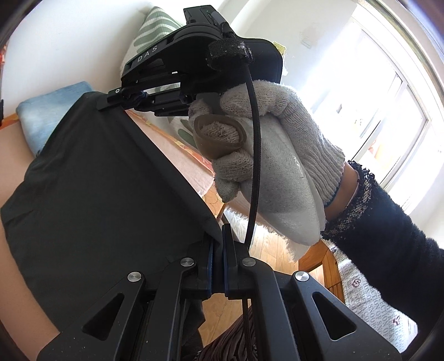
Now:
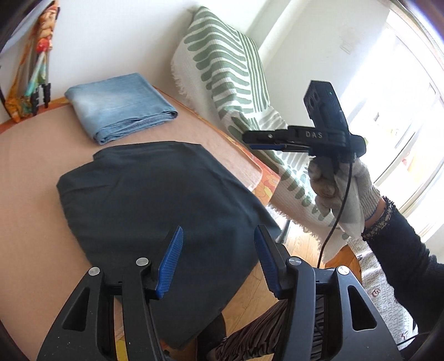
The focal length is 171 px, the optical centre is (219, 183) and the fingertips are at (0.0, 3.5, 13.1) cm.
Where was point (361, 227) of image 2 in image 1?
[320, 220]
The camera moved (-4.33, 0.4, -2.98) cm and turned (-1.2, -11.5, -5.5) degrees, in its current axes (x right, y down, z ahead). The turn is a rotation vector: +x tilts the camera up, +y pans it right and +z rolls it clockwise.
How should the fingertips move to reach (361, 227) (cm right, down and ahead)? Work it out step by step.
Match in image 1: (320, 220)
Lens distortion: too large to triangulate
Depth ≈ 18.7 cm
Right of the camera ≈ 21.9 cm
Down from the camera ≈ 6.8 cm
From the fingertips = (right, down, depth) - fingertips = (21.9, 6.8, 18.7) - (0.0, 3.5, 13.1) = (21.9, 3.3, 5.6) cm
Would the fingertips close on that exact spot? no
